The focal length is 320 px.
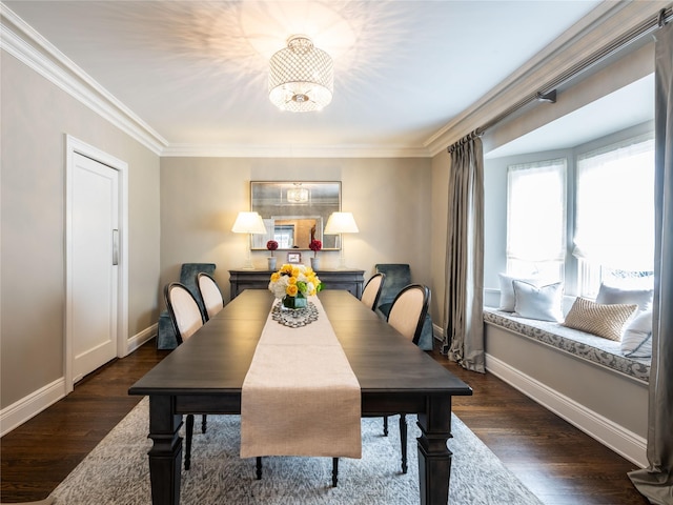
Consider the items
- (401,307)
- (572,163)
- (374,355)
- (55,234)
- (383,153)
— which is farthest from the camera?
(383,153)

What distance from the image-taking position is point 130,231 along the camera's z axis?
3.61 metres

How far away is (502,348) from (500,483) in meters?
1.56

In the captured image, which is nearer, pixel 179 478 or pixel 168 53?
pixel 179 478

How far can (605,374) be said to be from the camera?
2.00m

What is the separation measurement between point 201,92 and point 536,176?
3.38 meters

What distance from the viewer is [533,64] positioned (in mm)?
2312

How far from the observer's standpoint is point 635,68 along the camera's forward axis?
1812 mm

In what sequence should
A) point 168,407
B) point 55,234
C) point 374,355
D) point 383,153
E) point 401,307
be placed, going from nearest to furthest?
point 168,407 → point 374,355 → point 401,307 → point 55,234 → point 383,153

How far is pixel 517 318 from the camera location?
9.53 ft

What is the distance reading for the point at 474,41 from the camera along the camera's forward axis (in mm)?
2117

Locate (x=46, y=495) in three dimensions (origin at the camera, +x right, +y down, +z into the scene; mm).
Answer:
(-1391, 1164, 1522)

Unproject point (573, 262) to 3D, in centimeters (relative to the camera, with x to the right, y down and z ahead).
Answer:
(225, 9, 301)

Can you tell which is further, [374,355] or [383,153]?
[383,153]

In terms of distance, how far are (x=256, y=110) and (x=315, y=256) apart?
1970 millimetres

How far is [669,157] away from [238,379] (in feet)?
7.17

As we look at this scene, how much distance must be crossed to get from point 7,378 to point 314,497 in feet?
6.90

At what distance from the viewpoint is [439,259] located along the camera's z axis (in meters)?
4.23

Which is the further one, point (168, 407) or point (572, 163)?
point (572, 163)

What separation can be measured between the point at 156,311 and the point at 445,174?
4181mm

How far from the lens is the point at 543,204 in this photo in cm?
325

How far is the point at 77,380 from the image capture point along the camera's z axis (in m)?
2.73

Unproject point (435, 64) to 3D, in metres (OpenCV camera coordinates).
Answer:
(0.75, -1.41, 2.39)
